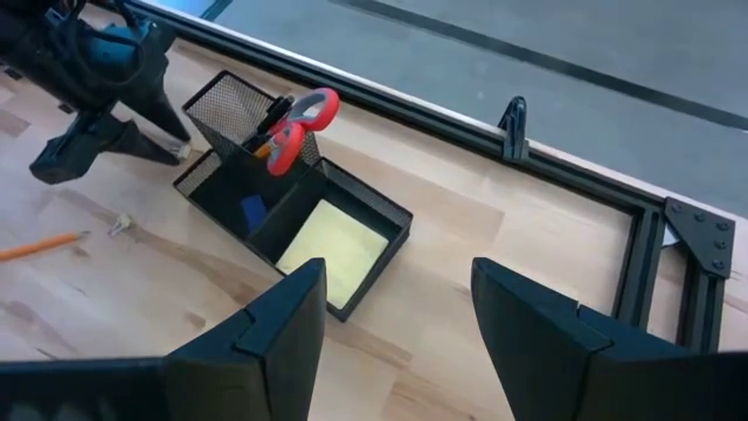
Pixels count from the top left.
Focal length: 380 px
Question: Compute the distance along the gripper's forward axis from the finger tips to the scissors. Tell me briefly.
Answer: 16.4 cm or so.

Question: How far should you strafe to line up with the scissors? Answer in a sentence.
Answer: I'd say 7.3 cm to the left.

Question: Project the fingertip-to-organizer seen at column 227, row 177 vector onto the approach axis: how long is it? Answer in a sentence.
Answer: That'd be 29.3 cm.

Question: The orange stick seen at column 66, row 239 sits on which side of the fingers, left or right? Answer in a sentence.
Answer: For the orange stick seen at column 66, row 239, it's left.

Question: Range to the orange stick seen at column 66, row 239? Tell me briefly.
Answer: Maybe 38.3 cm.

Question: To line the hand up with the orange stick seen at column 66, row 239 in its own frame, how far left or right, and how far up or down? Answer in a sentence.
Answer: It's 32.3 cm to the left and 10.8 cm down in the gripper's frame.

